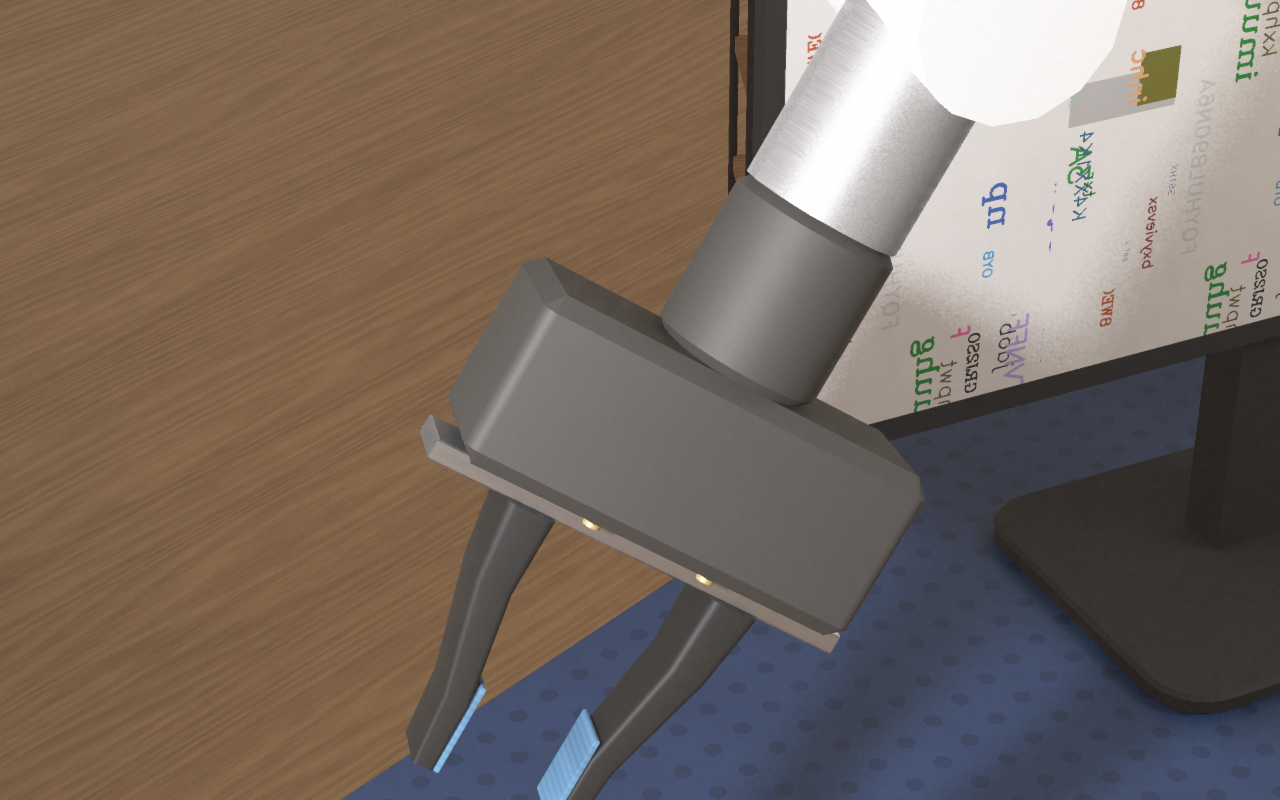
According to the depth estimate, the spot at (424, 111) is 12 ft from the camera.
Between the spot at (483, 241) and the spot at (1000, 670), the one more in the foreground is the spot at (1000, 670).
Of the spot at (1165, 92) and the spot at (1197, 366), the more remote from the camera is the spot at (1197, 366).
